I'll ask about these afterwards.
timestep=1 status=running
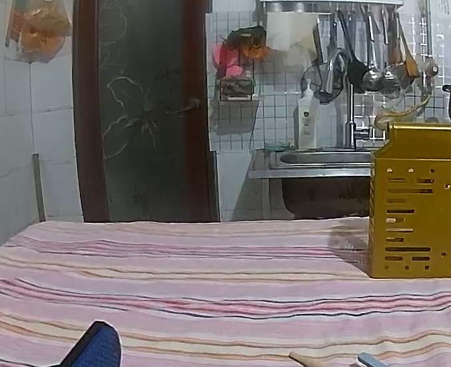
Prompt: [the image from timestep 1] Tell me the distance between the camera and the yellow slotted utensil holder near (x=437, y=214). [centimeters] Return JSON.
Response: {"value_cm": 39.2}

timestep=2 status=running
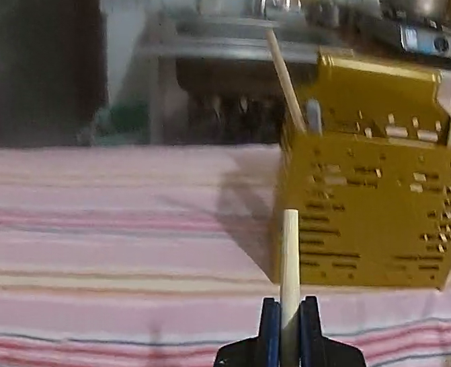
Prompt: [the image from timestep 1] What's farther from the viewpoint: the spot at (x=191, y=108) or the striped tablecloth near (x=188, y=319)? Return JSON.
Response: {"value": "spot at (x=191, y=108)"}

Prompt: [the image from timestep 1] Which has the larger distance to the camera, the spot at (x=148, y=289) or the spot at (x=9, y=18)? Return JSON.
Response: {"value": "spot at (x=9, y=18)"}

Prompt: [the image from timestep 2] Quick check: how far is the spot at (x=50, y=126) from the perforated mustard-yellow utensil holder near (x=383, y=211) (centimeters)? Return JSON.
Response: {"value_cm": 164.6}

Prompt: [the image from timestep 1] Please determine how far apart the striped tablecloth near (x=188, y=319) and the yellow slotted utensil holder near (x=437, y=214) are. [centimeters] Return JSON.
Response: {"value_cm": 27.2}

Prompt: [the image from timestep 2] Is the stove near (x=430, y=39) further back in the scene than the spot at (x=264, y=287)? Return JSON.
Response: {"value": true}

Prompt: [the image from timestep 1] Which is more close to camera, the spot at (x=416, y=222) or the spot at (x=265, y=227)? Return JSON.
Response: {"value": "spot at (x=416, y=222)"}

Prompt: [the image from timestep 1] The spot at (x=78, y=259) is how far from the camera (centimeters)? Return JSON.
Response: {"value_cm": 50.7}

